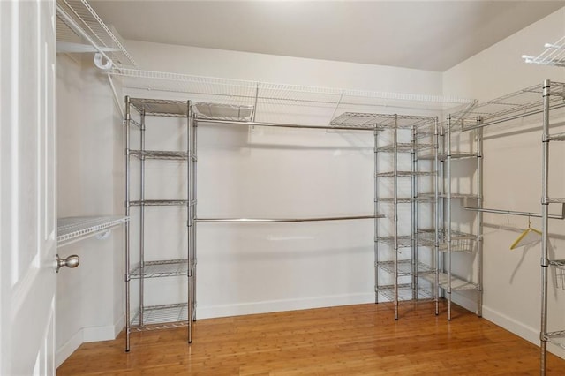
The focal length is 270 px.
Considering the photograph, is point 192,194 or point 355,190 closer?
point 192,194

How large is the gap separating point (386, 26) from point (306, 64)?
0.79 metres

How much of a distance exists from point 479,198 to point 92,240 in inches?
129

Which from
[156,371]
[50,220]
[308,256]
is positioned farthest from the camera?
[308,256]

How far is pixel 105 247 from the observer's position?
83.0 inches

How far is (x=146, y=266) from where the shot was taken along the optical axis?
7.56 feet

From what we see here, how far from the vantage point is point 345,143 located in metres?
2.75

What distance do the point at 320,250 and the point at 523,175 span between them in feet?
5.85

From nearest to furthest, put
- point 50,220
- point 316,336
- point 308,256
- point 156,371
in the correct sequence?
point 50,220, point 156,371, point 316,336, point 308,256

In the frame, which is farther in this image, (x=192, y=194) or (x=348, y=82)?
(x=348, y=82)

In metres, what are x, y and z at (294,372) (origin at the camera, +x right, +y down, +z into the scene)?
(0.08, 1.19, 1.77)

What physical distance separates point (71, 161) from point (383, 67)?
291 cm

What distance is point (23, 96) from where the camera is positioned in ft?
1.60

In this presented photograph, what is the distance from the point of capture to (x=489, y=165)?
2.43 m

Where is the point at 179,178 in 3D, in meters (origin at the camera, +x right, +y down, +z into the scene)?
(-0.91, -0.08, 2.42)

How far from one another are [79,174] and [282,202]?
165cm

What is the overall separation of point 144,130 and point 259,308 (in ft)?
6.24

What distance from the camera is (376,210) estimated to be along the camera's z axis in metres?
2.75

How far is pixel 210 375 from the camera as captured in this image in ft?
5.70

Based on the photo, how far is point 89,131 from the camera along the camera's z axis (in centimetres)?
209

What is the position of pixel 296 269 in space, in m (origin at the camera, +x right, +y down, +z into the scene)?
(0.13, 0.80, 2.66)

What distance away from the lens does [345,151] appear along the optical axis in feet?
9.03

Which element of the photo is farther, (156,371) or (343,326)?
(343,326)
